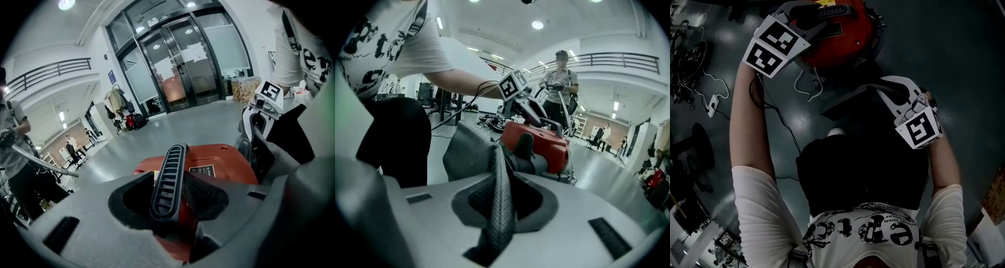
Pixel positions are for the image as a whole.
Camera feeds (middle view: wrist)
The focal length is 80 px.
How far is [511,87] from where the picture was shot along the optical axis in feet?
0.703

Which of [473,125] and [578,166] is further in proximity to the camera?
[473,125]

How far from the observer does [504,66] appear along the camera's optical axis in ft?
17.117

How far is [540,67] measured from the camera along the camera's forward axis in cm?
399.9

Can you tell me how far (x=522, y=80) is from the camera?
0.713ft

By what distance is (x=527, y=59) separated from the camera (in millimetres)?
5445

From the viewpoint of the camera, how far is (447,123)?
1.434 meters

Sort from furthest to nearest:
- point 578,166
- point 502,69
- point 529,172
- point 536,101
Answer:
point 502,69
point 578,166
point 536,101
point 529,172

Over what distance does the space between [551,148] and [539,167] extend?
0.166 ft

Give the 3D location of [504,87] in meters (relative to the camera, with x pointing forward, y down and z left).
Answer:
(0.230, -0.143, -0.004)

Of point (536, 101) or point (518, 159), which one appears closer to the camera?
point (518, 159)

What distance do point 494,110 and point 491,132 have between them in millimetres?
3583

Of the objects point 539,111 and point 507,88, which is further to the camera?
point 539,111

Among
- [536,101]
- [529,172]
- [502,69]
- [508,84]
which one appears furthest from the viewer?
[502,69]

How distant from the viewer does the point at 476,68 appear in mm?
3010

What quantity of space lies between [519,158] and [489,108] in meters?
4.783

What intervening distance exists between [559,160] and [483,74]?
4.587 metres

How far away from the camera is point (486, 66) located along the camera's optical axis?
3349 mm

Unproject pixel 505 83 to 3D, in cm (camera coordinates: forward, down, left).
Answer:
(22.0, -15.2, -0.7)

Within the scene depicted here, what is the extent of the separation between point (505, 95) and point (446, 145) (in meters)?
0.887

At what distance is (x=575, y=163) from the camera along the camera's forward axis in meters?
0.921

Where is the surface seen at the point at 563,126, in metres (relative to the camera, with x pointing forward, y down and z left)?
(1.553, -0.176, -1.383)

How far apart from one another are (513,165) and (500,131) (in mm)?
1489
